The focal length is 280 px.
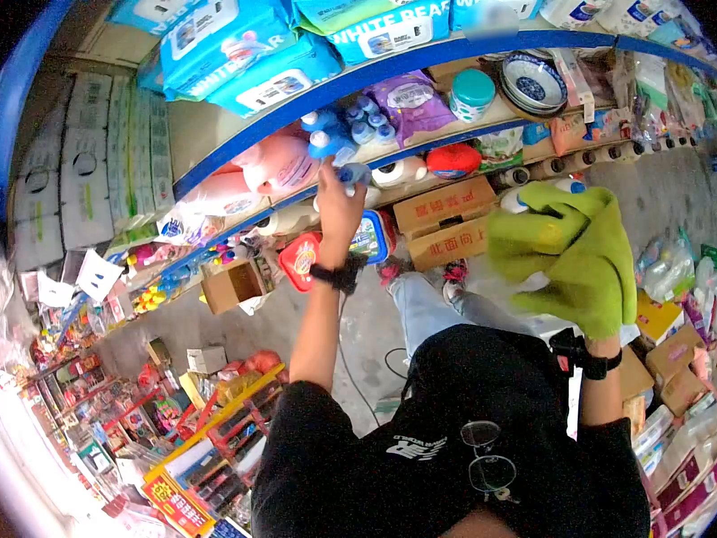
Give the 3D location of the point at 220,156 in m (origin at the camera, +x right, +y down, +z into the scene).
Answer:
(-0.234, -0.191, 0.395)

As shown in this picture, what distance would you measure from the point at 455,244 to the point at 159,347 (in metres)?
2.523

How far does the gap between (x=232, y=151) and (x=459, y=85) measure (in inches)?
18.56

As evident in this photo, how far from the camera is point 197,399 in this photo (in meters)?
1.551

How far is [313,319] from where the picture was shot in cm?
40.9

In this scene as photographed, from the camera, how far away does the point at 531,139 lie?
866 millimetres

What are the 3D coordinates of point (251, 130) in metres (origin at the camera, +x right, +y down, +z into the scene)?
(-0.170, -0.219, 0.372)

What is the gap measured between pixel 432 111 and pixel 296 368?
650mm

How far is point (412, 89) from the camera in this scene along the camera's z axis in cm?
56.5

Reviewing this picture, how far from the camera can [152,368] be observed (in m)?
1.842

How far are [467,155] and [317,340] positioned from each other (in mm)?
811

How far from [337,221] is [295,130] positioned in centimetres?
29.6

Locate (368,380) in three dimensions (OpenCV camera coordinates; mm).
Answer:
(55, 642, 1494)

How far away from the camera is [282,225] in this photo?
1061 mm

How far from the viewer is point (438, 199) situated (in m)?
0.957

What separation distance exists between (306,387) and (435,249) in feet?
2.561

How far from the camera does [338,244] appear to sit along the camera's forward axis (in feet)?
1.345

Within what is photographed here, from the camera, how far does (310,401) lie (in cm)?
36.8
